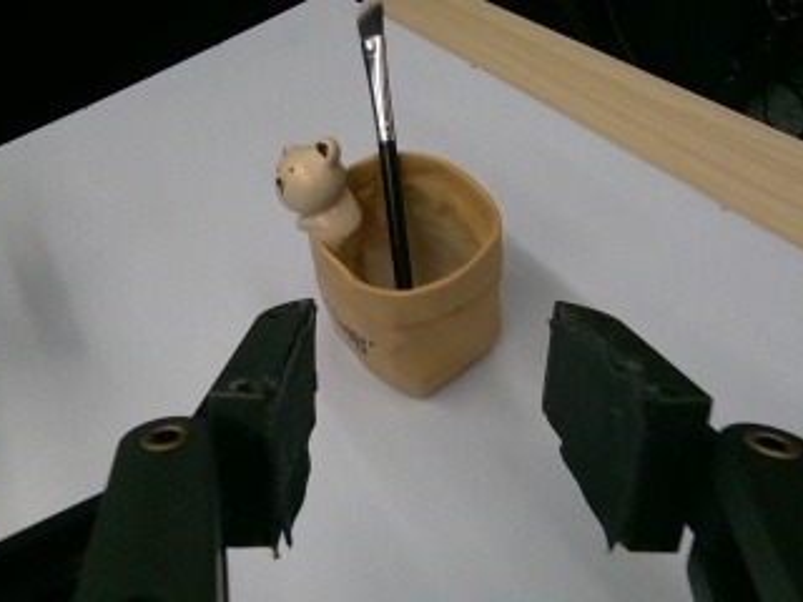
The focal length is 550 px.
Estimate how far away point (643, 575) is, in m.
0.19
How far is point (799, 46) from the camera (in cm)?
123.0
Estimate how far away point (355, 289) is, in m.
0.20
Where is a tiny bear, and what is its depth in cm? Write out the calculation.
Location: (314, 194)
Endpoints: (301, 147), (332, 245)
Size in pixels = sqrt((332 - 301)**2 + (245 - 147)**2) = 103 px
Real size ~ 3.7 cm
Depth = focal length * real size / size in pixels = 550 * 3.7 / 103 = 19.8 cm
